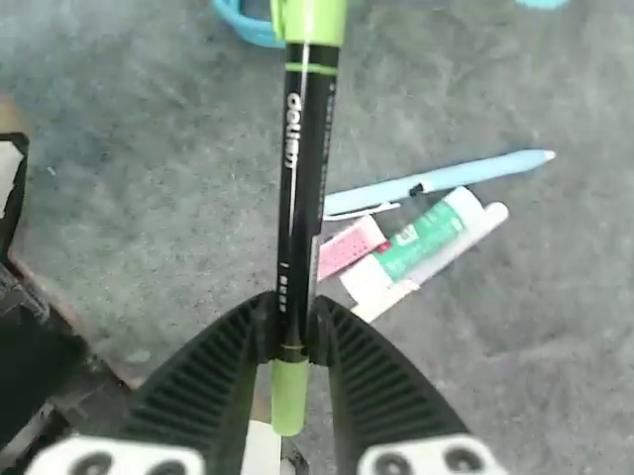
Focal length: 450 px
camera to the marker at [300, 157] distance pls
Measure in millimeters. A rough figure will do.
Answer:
107 millimetres, roughly.
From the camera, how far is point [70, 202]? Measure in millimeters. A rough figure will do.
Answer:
230 millimetres.
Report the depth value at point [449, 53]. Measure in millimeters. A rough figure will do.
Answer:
It's about 230 millimetres away.
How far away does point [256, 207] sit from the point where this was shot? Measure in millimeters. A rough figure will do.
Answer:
Estimated at 238 millimetres.
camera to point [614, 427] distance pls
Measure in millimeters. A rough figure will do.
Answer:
The depth is 282 millimetres.
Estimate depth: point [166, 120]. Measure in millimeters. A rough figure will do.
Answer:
226 millimetres.
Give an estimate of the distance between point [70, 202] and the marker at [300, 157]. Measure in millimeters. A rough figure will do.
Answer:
I get 176 millimetres.
